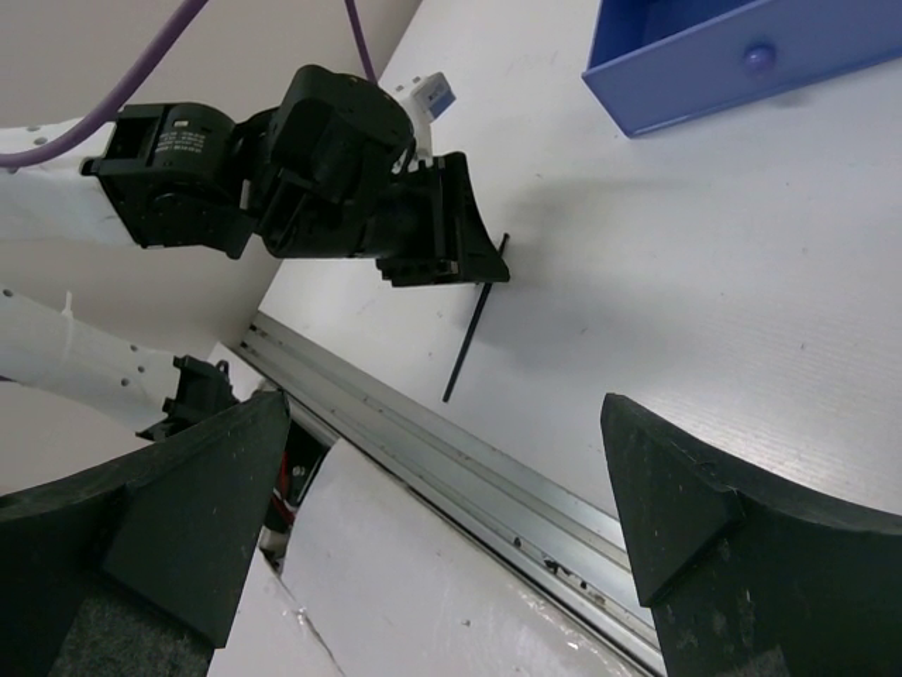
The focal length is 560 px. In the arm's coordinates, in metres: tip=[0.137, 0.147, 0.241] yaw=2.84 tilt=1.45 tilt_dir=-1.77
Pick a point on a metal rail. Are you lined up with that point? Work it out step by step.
Metal rail: at (558, 542)
Spot straight below the gripper: (732, 535)
Gap right in the image ≈ -0.115 m
Gap up in the image ≈ 0.012 m
Image right, in the arm's axes = (cos(yaw), sin(yaw)) = (cos(2.84), sin(2.84)) = (-0.955, 0.297)
Image up, in the arm's axes = (-sin(yaw), cos(yaw)) = (-0.297, -0.955)
Move = gap right * image right + gap up * image up = -0.115 * (-0.955, 0.297) + 0.012 * (-0.297, -0.955) = (0.106, -0.046) m
Target = tip + move = (0.137, 0.147) + (0.106, -0.046) = (0.243, 0.101) m
Distance to move = sqrt(0.106^2 + (-0.046)^2) = 0.116 m
Lined up (within 0.02 m)? 0.116 >= 0.02, so no
